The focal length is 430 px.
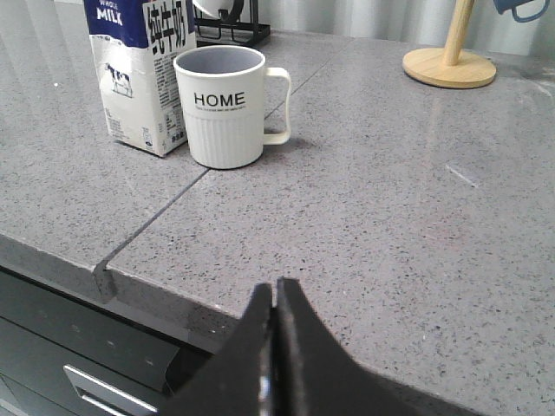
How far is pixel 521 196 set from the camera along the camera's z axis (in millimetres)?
377

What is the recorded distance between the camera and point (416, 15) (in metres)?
0.735

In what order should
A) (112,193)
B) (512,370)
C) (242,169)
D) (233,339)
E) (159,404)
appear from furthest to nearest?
(159,404), (242,169), (112,193), (512,370), (233,339)

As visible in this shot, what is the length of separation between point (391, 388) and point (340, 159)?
9.30 inches

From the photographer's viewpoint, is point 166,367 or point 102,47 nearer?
point 102,47

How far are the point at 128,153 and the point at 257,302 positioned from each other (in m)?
0.380

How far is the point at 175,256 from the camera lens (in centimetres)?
32.1

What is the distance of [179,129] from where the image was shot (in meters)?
0.438

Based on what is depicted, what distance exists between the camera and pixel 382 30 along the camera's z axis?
0.768 m

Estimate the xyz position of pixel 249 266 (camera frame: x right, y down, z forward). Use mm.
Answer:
(-19, 50, 312)

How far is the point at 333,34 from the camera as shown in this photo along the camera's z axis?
79.6 cm

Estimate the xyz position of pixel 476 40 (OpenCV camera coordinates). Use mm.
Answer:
(333, -260, 711)

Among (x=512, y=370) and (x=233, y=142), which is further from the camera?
(x=233, y=142)

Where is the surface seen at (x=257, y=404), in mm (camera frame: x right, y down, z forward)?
(-2, 30, 63)

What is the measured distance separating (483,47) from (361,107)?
33.2cm

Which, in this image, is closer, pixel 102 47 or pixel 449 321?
pixel 449 321

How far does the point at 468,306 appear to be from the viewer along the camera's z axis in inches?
11.09

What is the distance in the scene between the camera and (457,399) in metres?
0.232

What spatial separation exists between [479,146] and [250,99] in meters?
0.246

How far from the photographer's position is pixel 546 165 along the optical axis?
1.367ft

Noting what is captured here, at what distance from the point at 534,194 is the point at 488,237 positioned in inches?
3.28

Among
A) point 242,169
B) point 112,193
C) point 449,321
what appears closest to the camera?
point 449,321

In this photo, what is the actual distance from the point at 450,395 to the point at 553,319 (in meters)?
0.095
